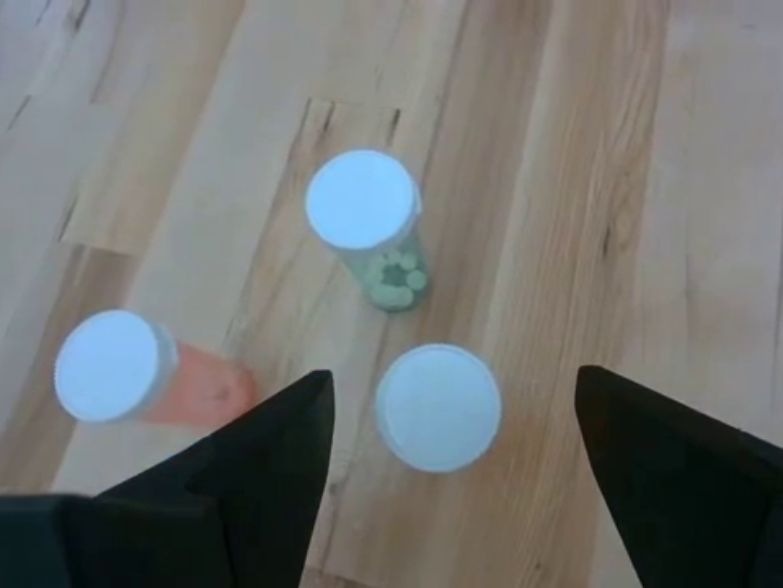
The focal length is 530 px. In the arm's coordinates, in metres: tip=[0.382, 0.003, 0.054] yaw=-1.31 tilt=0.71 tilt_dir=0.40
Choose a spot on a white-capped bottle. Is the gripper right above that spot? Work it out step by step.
White-capped bottle: pixel (437, 407)
Where the gripper would land: (451, 392)
Gap right in the picture ≈ -0.003 m
Gap up in the picture ≈ -0.002 m
Picture right, in the arm's axes = (cos(yaw), sin(yaw)) = (cos(-1.31), sin(-1.31)) = (0.258, -0.966)
Picture up, in the arm's axes = (-sin(yaw), cos(yaw)) = (0.966, 0.258)
Move = gap right * picture right + gap up * picture up = -0.003 * (0.258, -0.966) + (-0.002) * (0.966, 0.258) = (-0.003, 0.002) m
Goal = tip + move = (0.382, 0.003) + (-0.003, 0.002) = (0.379, 0.005) m
Distance to move = sqrt((-0.003)^2 + 0.002^2) = 0.004 m
Lined up (within 0.02 m)? 0.004 < 0.02, so yes
